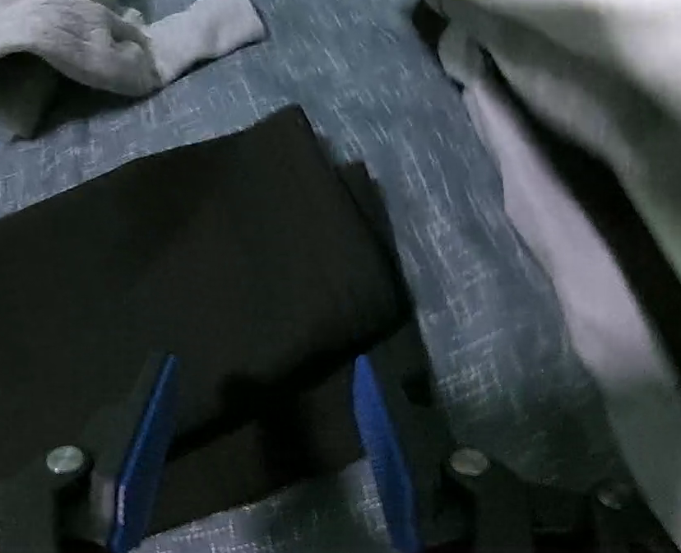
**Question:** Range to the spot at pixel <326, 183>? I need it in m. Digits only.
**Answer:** 0.185

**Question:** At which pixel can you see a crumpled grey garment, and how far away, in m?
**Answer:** <38, 18>, 0.197 m

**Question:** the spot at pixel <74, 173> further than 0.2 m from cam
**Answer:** Yes.

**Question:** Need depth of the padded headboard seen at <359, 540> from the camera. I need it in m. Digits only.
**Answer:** Can't see any padded headboard.

